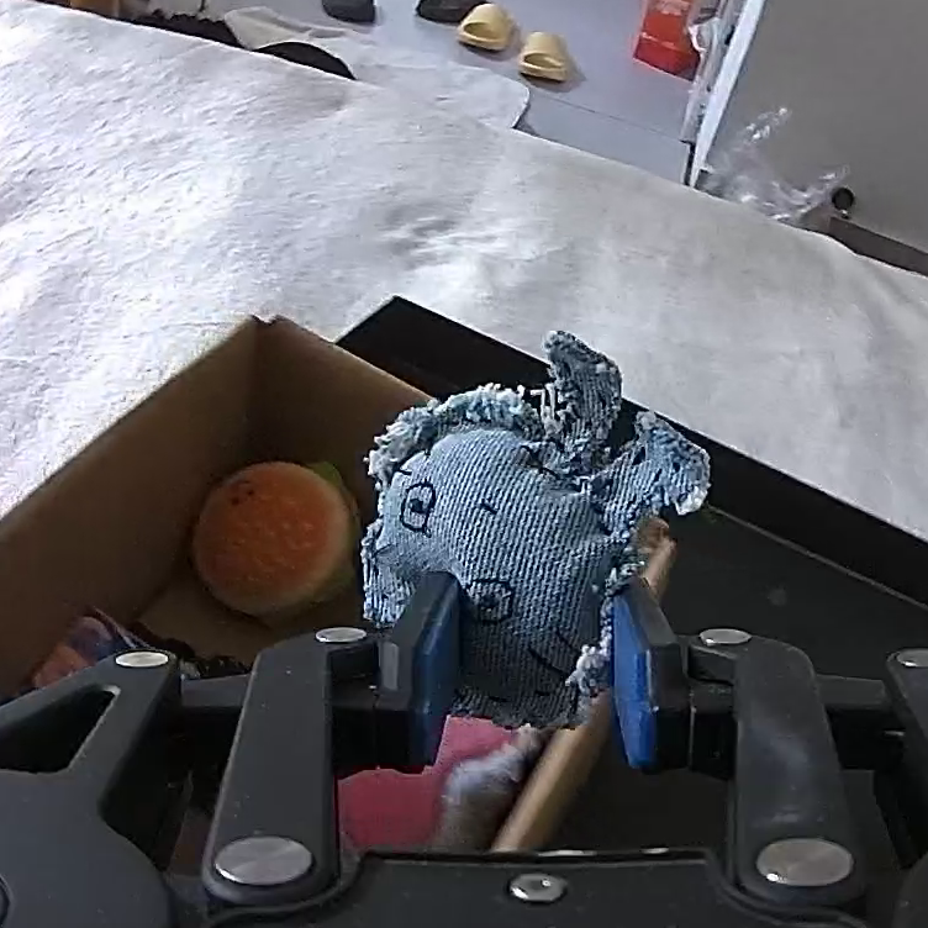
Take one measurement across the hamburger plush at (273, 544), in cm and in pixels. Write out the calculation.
Physical size ≈ 5.4 cm
Edges: (264, 625), (283, 460)
Size in pixels = √((283 − 264)² + (625 − 460)²) = 166 px
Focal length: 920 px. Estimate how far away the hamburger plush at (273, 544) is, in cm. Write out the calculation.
Depth = focal length × physical size / size in pixels = 920 × 5.4 / 166 = 29.9 cm
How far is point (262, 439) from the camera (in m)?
0.301
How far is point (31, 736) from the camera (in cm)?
7.2
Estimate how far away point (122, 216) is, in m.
0.480
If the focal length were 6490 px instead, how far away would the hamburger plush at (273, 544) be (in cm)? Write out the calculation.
Depth = focal length × physical size / size in pixels = 6490 × 5.4 / 166 = 211.1 cm
